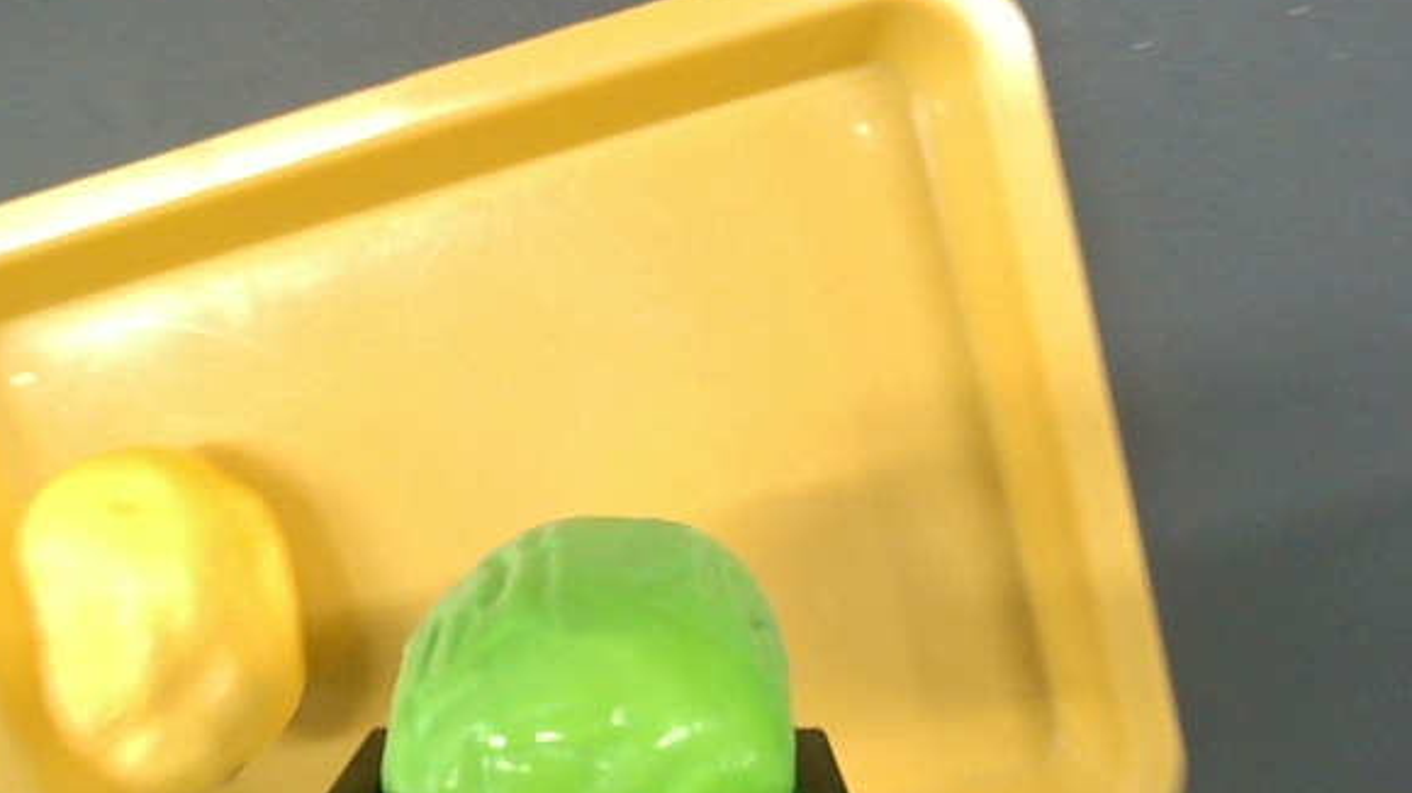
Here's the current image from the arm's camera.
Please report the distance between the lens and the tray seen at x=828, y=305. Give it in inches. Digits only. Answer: 10.6
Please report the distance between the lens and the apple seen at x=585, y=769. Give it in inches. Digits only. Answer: 4.6
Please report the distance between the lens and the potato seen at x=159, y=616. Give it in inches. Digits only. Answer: 8.8
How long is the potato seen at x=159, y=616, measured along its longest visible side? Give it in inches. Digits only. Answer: 3.4
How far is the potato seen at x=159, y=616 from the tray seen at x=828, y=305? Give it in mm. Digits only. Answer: 192
